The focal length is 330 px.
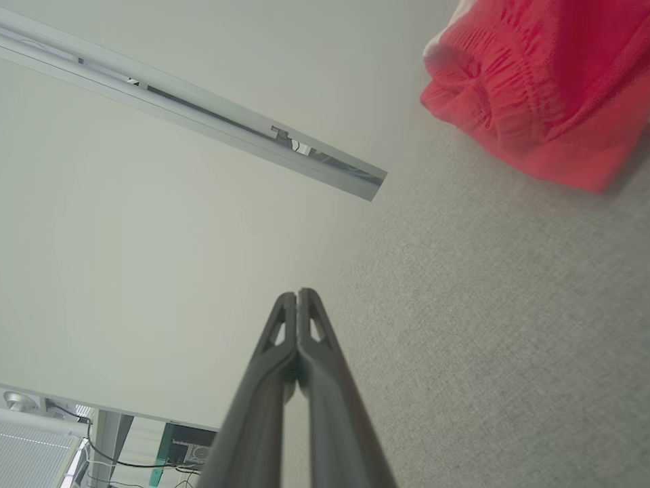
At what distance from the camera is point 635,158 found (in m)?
0.15

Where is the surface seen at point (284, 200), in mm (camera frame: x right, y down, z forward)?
(-79, -83, 643)

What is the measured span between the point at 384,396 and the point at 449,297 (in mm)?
88

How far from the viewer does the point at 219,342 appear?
0.84 m

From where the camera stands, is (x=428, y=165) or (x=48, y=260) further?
(x=48, y=260)

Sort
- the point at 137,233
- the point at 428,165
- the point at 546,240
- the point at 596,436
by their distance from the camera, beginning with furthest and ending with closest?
1. the point at 137,233
2. the point at 428,165
3. the point at 546,240
4. the point at 596,436

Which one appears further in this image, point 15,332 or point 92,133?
point 15,332

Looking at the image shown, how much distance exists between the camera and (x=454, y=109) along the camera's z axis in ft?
0.60

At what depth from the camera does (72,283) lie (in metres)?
0.71

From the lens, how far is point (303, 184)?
0.63m

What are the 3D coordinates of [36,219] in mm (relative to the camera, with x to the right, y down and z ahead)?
(-585, -50, 624)

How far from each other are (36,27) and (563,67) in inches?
25.91

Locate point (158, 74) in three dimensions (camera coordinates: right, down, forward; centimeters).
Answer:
(-26.3, -26.9, 50.5)

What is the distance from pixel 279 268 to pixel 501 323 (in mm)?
577

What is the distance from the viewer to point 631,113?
130mm

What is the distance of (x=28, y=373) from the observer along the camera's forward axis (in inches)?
33.94

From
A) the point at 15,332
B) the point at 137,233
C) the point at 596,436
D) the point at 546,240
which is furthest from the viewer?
the point at 15,332

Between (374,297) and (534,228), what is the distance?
6.34 inches

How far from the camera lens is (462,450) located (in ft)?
0.58

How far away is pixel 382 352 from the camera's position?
0.27 meters

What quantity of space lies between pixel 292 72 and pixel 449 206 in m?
0.40

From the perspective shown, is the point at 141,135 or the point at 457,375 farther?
the point at 141,135

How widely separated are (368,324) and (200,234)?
46.8 cm
